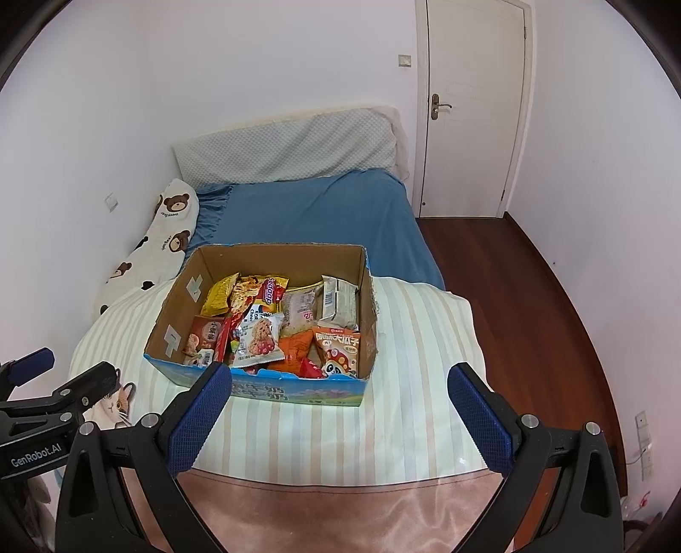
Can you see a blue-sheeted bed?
yep
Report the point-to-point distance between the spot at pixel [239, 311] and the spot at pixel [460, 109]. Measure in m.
The distance is about 1.80 metres.
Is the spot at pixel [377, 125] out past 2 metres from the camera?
nope
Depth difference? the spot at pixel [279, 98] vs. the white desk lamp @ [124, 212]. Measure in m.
This photo doesn't show any white desk lamp.
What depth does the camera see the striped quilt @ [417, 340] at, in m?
Maybe 0.44 metres.
